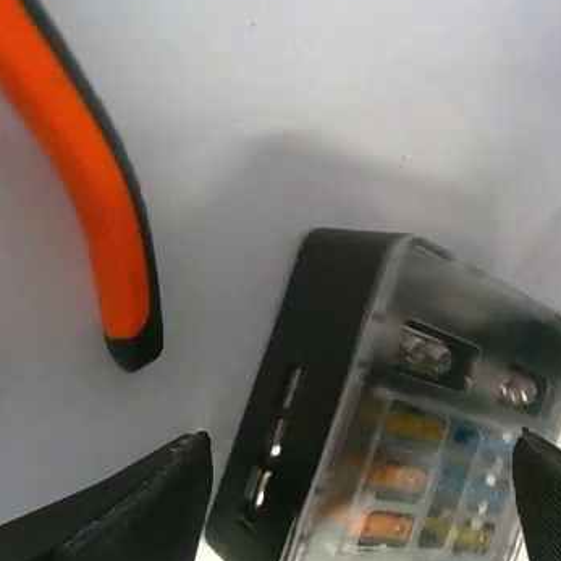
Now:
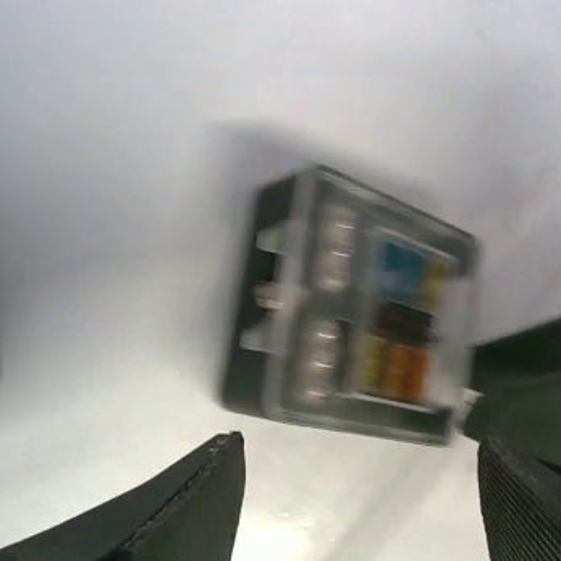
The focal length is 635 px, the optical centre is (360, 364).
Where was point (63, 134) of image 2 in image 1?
[273, 27]
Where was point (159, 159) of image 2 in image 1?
[374, 69]
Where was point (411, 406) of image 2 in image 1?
moved
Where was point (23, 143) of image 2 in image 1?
[226, 35]
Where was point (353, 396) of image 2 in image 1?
moved
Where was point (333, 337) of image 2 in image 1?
moved
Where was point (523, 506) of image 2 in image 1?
on the gripper
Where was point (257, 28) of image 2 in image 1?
out of view
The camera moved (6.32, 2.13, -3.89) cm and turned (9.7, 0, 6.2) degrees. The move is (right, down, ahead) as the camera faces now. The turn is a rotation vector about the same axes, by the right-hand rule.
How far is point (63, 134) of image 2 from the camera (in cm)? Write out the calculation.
Same point in image 1: (273, 27)
Lens distortion: small
Without the rotation = (273, 27) rotated by (-9.7, 0, -6.2) degrees = (251, 165)
Shift in x = 251 - 63 = 188 px
Pixels from centre = 251 - 360 = -109 px
Depth = (focal length × move right - pixels from centre × move ahead) / shift = (635 × 6.32 - (-109) × (-3.89)) / 188 = (4013.2 - 424.01) / 188 = 3589.19 / 188 = 19.1 cm
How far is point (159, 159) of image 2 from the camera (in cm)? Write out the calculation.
Same point in image 1: (374, 69)
Lens distortion: small
Without the rotation = (374, 69) rotated by (-9.7, 0, -6.2) degrees = (349, 191)
Shift in x = 349 - 159 = 190 px
Pixels from centre = 349 - 360 = -11 px
Depth = (focal length × move right - pixels from centre × move ahead) / shift = (635 × 6.32 - (-11) × (-3.89)) / 190 = (4013.2 - 42.79) / 190 = 3970.41 / 190 = 20.9 cm
